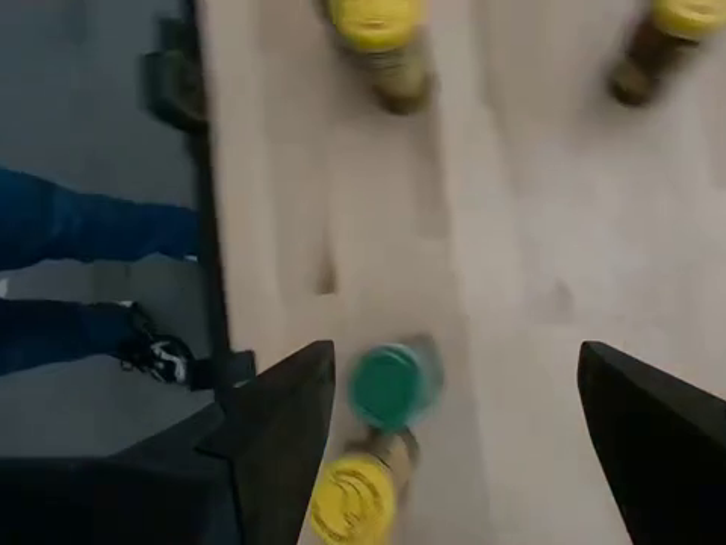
Q: Seen from the wrist camera, should the robot steer its gripper left or right to approach the yellow-lidded spice jar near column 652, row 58?
A: Right
Q: After giving the photo a quarter turn to the right, is the gripper below or above the yellow-lidded spice jar?
A: Above
Q: Measuring in pixels up from the bottom edge of the photo, is the yellow-lidded spice jar at a lesser height than the green lid near column 386, row 377?
A: No
